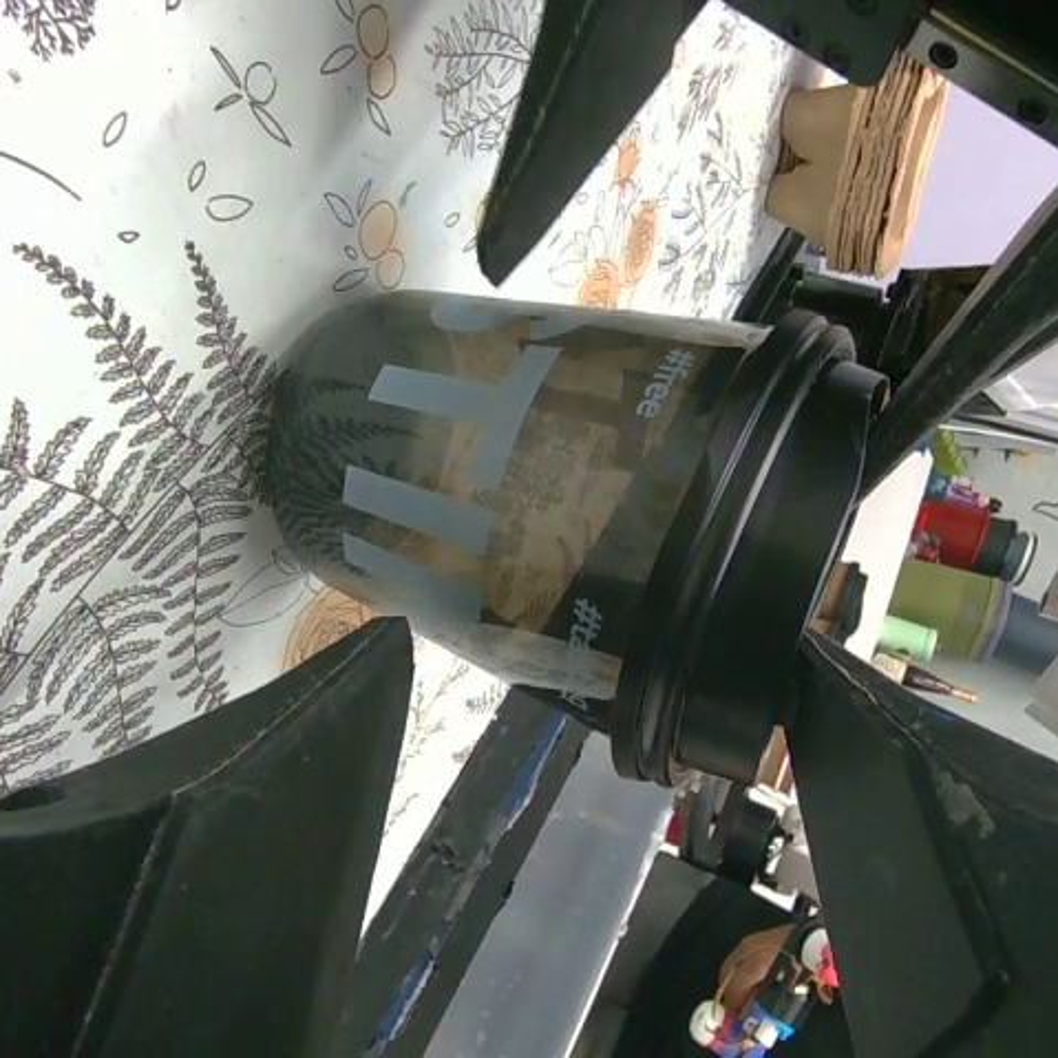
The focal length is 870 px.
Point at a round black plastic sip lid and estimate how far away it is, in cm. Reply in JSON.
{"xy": [747, 551], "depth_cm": 12.8}
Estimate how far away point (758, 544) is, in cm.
12.8
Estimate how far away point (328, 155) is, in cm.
16.2
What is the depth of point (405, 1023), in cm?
33.6
